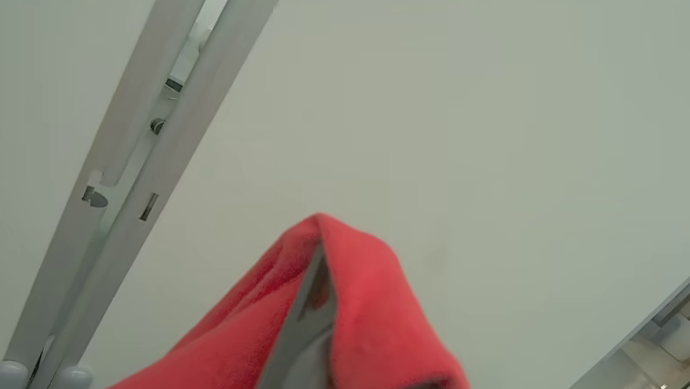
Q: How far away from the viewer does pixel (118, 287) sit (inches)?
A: 19.7 inches
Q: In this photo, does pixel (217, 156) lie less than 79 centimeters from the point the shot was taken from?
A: yes
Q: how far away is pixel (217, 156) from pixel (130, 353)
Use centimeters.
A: 28.9 centimeters
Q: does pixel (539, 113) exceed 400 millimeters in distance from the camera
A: yes
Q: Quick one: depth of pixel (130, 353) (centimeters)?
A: 54.9 centimeters
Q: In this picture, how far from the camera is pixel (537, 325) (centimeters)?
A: 81.2 centimeters
